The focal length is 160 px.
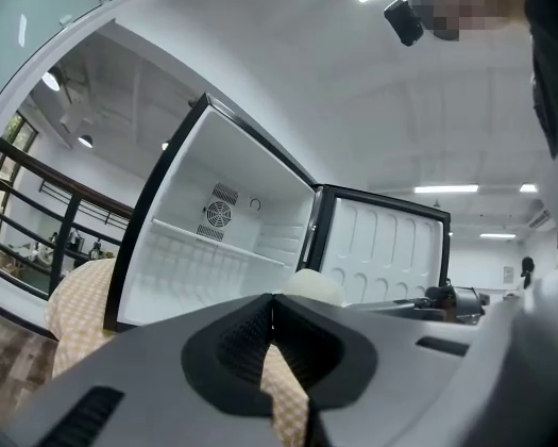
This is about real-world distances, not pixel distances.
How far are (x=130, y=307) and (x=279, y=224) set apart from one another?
0.453 meters

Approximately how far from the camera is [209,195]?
466mm

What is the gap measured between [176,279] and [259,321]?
16.99 inches

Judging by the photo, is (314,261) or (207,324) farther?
(314,261)

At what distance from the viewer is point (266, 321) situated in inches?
3.86

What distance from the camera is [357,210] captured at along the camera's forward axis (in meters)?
0.436

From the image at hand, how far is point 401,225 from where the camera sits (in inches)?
15.70

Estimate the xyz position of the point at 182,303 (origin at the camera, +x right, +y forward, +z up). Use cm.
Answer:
(-22.8, 32.4, -19.5)

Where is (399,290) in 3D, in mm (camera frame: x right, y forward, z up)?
(317, 359, -176)

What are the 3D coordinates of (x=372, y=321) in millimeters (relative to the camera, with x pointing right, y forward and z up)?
(46, 67, -48)

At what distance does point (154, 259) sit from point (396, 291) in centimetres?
64.9

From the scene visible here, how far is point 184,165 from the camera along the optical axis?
1.320ft

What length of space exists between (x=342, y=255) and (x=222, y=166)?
43.0 centimetres

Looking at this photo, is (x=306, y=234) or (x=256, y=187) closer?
(x=306, y=234)

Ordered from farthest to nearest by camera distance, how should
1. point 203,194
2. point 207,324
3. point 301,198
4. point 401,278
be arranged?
1. point 301,198
2. point 203,194
3. point 401,278
4. point 207,324

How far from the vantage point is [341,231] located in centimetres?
43.0

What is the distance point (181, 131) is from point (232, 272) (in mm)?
453

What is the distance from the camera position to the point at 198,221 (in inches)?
17.45

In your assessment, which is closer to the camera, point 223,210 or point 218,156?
point 218,156

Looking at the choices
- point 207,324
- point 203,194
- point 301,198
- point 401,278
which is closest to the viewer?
point 207,324

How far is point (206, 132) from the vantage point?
313mm

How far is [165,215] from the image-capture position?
14.83 inches

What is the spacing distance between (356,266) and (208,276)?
1.428ft
